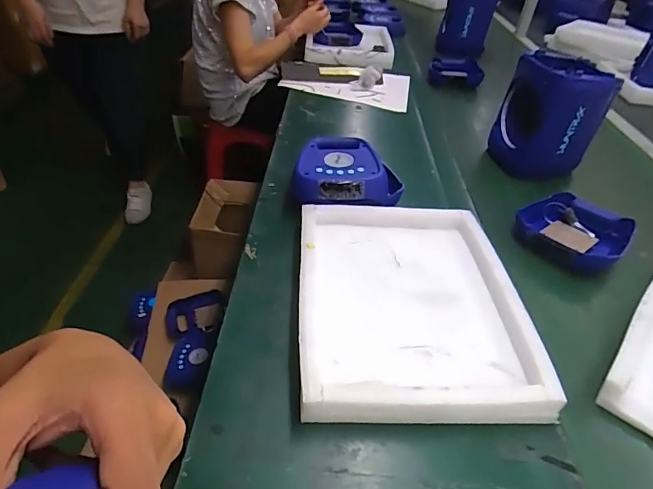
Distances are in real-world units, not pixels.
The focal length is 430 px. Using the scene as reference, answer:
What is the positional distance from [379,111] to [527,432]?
889 mm

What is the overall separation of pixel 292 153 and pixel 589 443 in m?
0.68

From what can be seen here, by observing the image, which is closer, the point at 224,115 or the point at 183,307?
the point at 183,307

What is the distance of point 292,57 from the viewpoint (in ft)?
4.69

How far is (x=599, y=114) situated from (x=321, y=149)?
0.58 meters

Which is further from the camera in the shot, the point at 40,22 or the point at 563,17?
the point at 563,17

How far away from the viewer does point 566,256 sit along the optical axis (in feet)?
2.34

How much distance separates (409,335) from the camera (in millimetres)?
549

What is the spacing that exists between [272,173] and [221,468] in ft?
1.81

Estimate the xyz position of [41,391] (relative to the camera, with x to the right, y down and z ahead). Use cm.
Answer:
(-14.4, 7.4, 21.9)

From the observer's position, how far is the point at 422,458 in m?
0.45

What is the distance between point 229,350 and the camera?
523 mm

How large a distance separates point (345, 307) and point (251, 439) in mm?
198

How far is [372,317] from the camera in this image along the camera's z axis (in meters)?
0.57

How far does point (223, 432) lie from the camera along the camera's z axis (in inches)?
17.70

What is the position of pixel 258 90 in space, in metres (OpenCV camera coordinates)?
(-0.250, -0.568, 1.605)

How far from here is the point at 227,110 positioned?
5.026 feet

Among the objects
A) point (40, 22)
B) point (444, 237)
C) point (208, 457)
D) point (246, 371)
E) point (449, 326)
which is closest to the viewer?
point (208, 457)

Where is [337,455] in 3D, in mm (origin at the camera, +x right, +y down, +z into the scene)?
(11, 215, 444)

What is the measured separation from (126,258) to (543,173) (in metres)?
1.67

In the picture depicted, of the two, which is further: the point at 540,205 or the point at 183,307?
the point at 183,307

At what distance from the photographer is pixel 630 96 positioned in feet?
4.89

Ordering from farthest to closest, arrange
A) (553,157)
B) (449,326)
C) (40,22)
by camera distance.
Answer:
(40,22), (553,157), (449,326)
